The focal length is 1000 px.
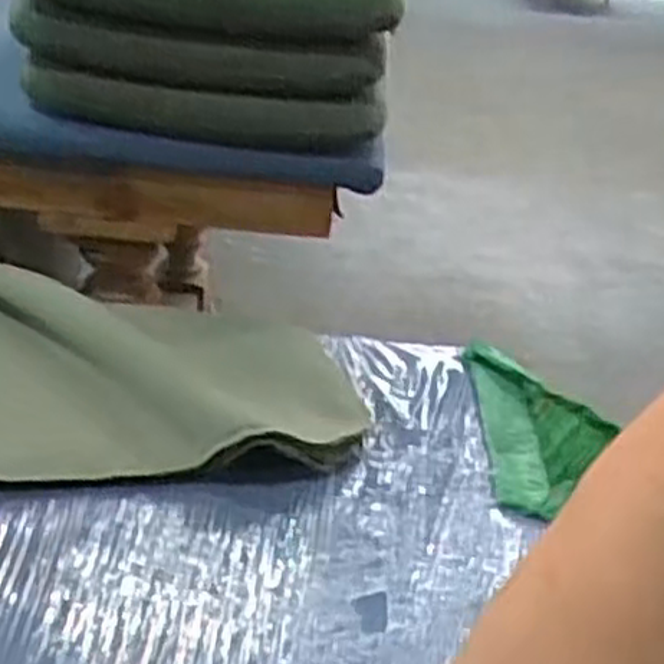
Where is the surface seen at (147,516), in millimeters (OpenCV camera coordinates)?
(-150, 150, 801)

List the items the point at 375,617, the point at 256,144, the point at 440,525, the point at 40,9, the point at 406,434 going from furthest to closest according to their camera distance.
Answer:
the point at 256,144
the point at 40,9
the point at 406,434
the point at 440,525
the point at 375,617

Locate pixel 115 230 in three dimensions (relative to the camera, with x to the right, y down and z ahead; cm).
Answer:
(-27.3, -12.8, 125.2)

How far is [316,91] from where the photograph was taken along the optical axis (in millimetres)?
1110

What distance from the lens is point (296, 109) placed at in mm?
1130

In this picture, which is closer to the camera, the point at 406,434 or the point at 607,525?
the point at 607,525

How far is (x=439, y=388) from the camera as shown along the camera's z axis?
3.334 feet

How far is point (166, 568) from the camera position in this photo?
76.5 cm

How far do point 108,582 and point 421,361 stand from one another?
1.434ft

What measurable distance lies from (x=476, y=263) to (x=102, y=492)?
1909 mm

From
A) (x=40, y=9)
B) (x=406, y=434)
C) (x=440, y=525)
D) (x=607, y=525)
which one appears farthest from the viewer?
(x=40, y=9)

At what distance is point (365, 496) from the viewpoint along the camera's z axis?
2.828 feet

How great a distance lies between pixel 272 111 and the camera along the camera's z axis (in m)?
1.140

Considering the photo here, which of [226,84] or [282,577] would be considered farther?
[226,84]

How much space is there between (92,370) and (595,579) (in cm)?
66.4

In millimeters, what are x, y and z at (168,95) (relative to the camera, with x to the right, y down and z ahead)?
(-185, -268, 1129)

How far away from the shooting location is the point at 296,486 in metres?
0.861

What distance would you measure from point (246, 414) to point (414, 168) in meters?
2.183

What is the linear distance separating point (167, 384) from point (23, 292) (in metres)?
0.207

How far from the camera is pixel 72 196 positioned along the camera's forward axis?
1217 millimetres

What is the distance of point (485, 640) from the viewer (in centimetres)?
36.2

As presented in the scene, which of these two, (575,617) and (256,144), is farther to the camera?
(256,144)

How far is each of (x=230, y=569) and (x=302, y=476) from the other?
0.123 metres
